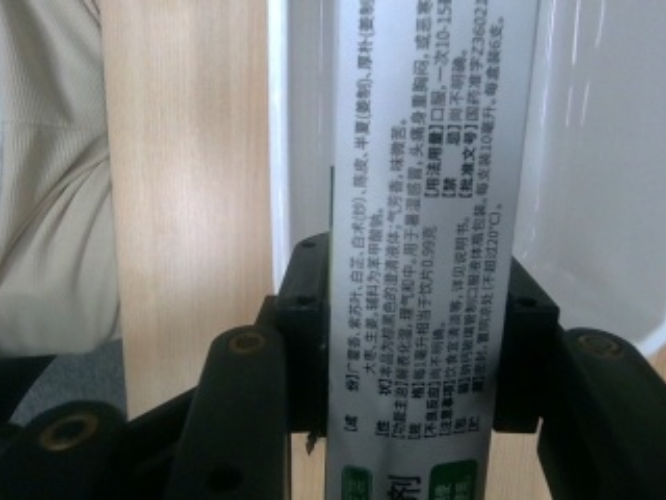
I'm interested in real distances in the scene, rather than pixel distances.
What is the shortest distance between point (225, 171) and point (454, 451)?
0.262 metres

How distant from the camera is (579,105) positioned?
0.972ft

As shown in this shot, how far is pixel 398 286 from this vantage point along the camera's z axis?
0.232ft

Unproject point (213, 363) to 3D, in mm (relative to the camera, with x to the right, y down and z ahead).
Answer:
(-18, 17, 68)

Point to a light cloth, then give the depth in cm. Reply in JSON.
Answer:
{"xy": [5, 165], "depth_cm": 31.8}

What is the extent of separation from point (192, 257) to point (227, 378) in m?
0.267

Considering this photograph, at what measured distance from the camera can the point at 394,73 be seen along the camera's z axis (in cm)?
6.4

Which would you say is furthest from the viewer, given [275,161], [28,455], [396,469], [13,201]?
[13,201]

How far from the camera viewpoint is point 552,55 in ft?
0.949

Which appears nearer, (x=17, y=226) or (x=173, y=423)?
(x=173, y=423)

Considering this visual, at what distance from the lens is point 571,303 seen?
0.328m

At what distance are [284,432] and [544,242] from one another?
1.004ft

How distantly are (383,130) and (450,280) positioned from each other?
0.025 m

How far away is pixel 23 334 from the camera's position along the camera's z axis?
375 mm

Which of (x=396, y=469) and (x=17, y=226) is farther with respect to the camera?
(x=17, y=226)

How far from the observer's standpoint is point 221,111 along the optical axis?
11.69 inches

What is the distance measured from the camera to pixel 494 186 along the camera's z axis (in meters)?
0.067

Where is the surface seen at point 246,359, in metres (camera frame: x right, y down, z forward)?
(-0.013, 0.017, 0.070)

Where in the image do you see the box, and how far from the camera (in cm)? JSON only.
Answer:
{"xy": [431, 188], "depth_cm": 6.7}
